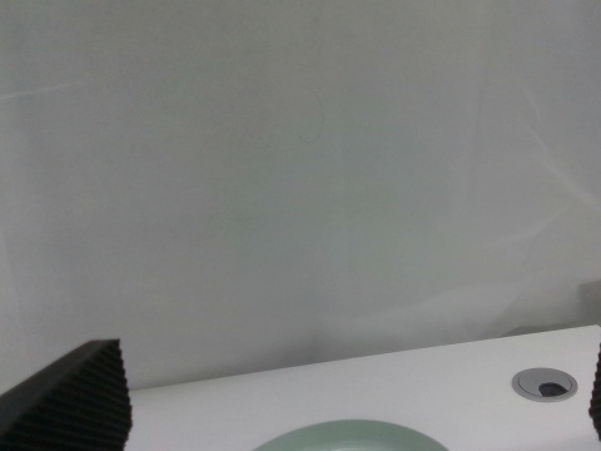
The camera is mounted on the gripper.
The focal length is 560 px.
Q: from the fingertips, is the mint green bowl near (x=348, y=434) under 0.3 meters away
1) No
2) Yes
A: 1) No
